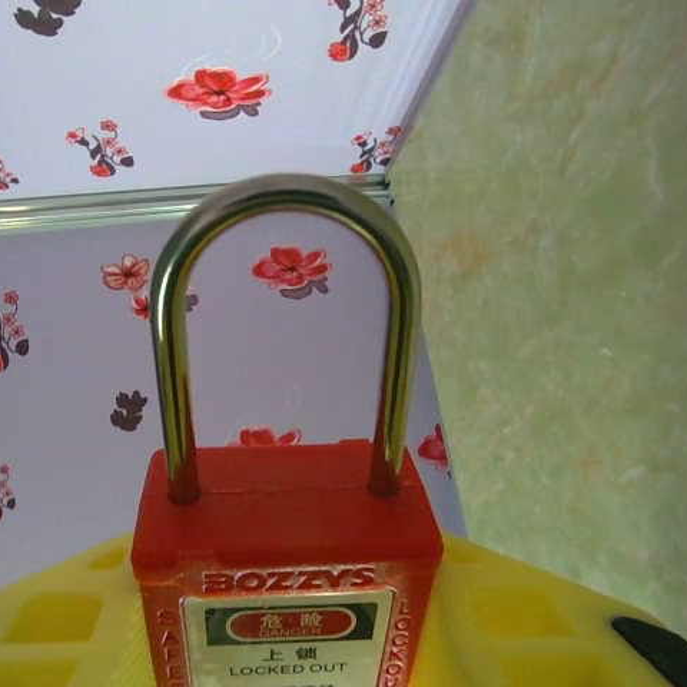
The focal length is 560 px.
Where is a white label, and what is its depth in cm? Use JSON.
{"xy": [319, 640], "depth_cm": 7.9}
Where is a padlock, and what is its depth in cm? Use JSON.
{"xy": [285, 576], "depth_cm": 7.3}
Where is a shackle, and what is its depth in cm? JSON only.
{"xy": [265, 193], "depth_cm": 6.7}
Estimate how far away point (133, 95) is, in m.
0.630
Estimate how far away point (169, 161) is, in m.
0.755
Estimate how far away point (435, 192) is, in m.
0.644
